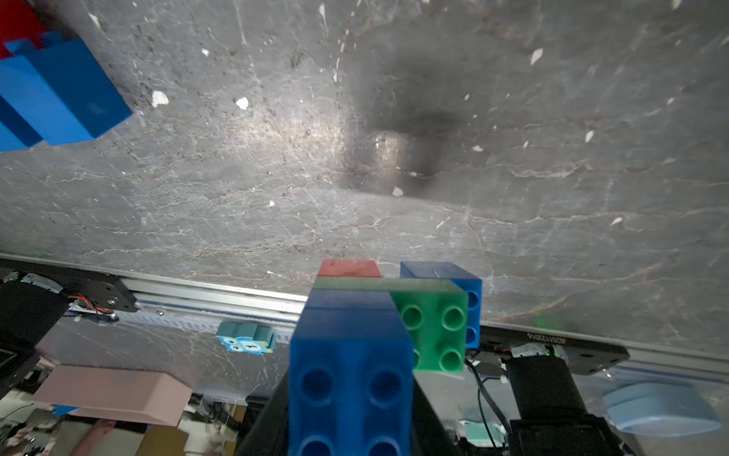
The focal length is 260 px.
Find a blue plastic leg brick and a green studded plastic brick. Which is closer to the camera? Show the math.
Blue plastic leg brick: at (330, 344), depth ≈ 6.2 cm
Green studded plastic brick: at (431, 303), depth ≈ 10.4 cm
Compare the depths: 6.2 < 10.4
Closer to the camera: blue plastic leg brick
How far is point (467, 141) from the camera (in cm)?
15.4
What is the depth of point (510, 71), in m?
0.128
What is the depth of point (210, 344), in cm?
40.9
